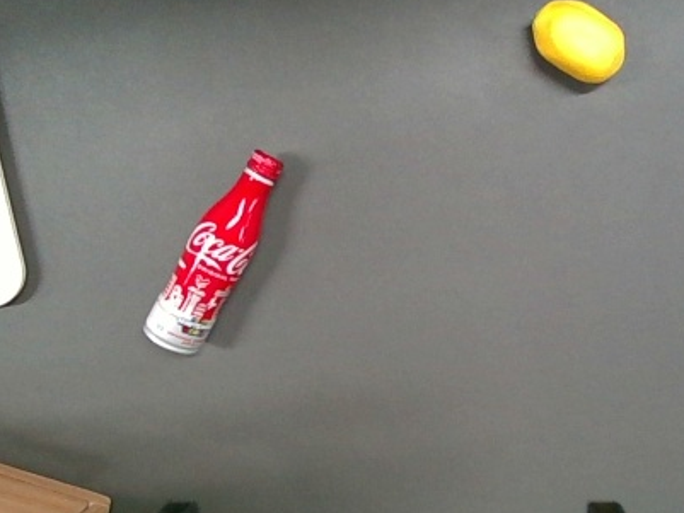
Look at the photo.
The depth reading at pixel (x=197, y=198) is 621 millimetres.
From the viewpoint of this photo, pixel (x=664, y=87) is 559 millimetres away.
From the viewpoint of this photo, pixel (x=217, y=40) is 602 millimetres away.
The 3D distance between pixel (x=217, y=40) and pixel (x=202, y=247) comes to 184 millimetres.
